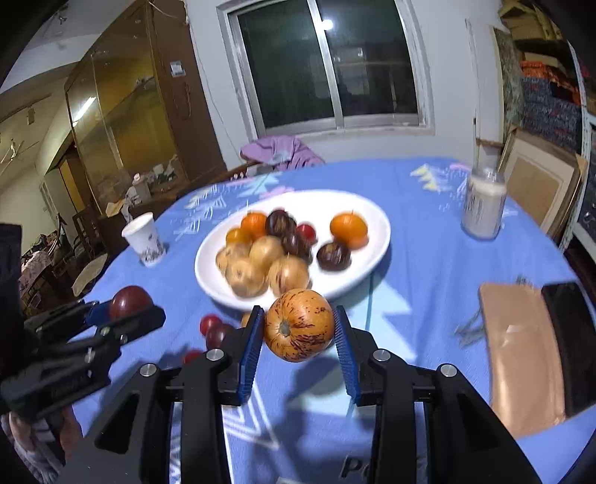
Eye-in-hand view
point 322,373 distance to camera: 0.174 metres
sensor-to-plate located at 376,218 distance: 0.289 metres
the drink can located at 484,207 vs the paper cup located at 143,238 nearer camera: The drink can
